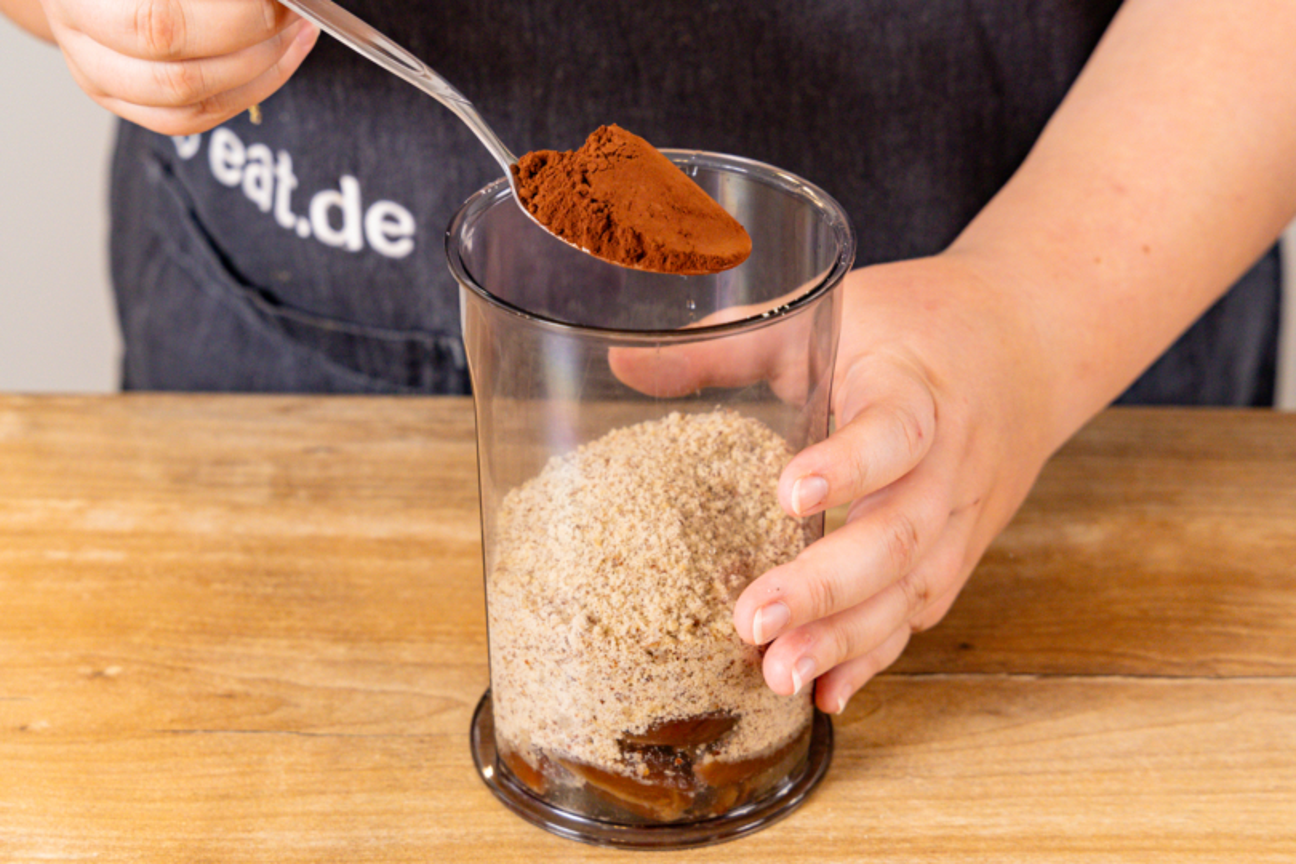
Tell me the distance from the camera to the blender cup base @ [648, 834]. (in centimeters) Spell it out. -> forty-eight centimetres
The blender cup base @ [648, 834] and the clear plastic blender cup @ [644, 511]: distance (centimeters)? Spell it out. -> nine centimetres
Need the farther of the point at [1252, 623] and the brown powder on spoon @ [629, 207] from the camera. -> the point at [1252, 623]
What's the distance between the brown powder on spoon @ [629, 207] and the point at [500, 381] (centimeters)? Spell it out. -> six centimetres
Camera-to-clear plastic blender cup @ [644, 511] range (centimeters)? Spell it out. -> forty-five centimetres
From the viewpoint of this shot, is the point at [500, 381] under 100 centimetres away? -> yes
